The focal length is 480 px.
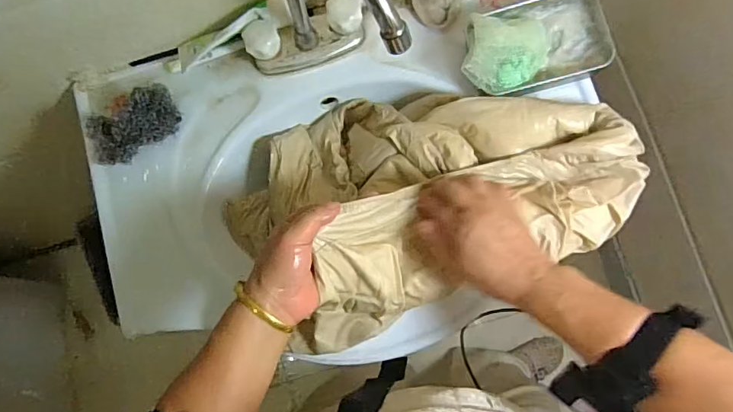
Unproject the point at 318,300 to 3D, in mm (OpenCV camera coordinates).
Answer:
(-42, 83, 421)

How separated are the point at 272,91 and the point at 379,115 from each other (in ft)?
0.449

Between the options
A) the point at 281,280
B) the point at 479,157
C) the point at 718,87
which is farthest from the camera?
the point at 718,87

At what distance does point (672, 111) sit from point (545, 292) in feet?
1.488

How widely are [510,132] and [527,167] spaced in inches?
1.68

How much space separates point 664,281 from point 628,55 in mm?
363

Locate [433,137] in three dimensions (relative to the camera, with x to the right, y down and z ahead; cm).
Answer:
(7.3, -7.5, 53.5)

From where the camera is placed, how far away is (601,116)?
509 mm

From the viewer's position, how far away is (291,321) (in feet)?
1.303

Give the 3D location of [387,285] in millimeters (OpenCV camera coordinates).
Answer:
(20, 78, 468)

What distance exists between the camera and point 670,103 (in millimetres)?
683

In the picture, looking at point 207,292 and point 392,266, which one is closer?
point 392,266

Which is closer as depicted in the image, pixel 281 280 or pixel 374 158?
pixel 281 280

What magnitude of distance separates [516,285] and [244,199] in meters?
0.352

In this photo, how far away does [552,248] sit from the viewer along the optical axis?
0.489 metres

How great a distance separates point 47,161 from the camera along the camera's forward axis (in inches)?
43.31

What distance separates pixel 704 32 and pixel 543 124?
0.883ft

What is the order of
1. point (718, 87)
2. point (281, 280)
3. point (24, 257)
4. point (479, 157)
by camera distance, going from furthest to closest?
1. point (24, 257)
2. point (718, 87)
3. point (479, 157)
4. point (281, 280)

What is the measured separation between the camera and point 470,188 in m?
0.449

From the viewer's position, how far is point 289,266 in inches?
15.53

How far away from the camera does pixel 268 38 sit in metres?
0.549

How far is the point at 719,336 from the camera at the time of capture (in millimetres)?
693

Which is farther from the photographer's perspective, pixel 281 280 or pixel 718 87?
pixel 718 87
